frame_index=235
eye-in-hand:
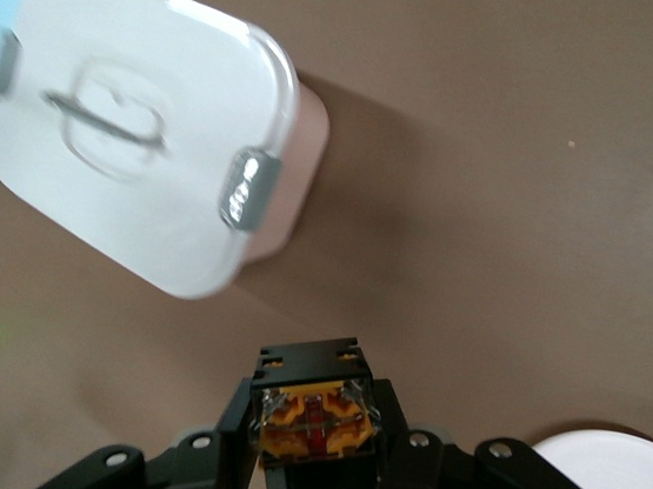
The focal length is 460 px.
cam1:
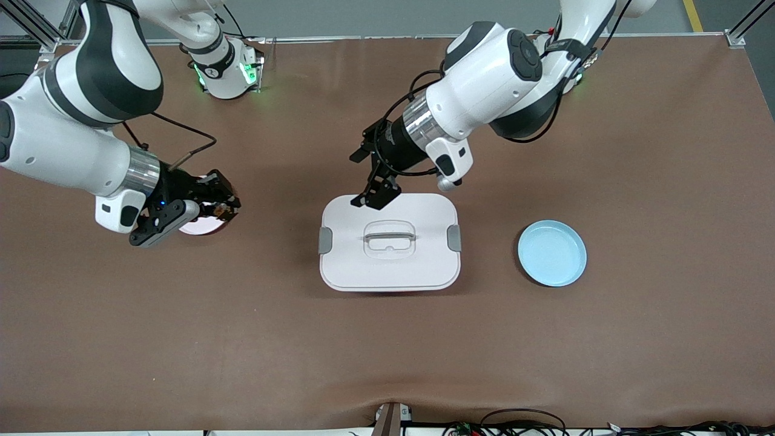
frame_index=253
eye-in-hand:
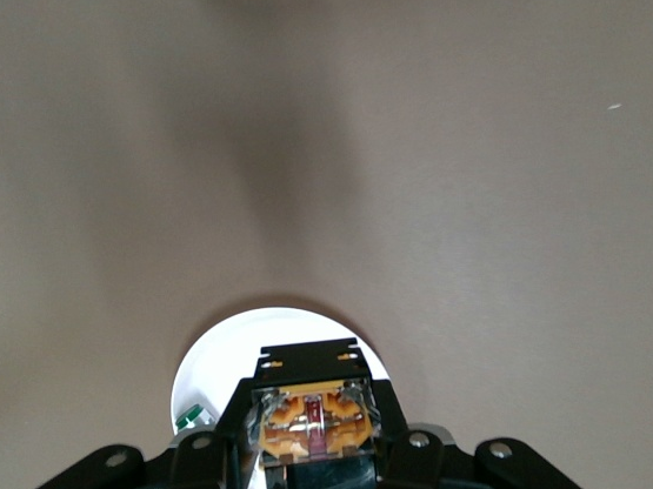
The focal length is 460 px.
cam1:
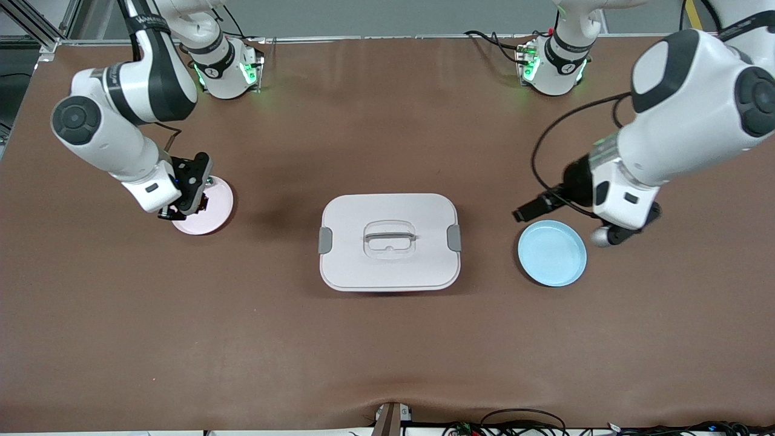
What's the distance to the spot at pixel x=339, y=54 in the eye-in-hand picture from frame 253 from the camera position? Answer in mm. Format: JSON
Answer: {"estimate_mm": 339}
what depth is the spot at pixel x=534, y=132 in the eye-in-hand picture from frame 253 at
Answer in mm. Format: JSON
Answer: {"estimate_mm": 334}
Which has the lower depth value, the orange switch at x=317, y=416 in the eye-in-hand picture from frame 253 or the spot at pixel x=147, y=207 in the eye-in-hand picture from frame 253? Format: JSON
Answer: {"estimate": "orange switch at x=317, y=416 in the eye-in-hand picture from frame 253"}
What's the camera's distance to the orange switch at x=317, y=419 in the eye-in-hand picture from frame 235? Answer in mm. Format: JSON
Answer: {"estimate_mm": 129}
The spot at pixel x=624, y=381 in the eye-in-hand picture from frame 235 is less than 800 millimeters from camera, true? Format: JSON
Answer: {"estimate": true}
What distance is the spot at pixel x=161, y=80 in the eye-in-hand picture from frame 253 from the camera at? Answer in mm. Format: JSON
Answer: {"estimate_mm": 354}
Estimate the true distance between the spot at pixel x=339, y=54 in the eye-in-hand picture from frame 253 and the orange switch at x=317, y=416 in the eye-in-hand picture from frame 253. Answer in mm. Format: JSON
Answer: {"estimate_mm": 285}
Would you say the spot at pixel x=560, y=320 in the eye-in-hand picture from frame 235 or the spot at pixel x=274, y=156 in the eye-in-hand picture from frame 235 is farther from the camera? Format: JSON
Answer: {"estimate": "spot at pixel x=560, y=320 in the eye-in-hand picture from frame 235"}
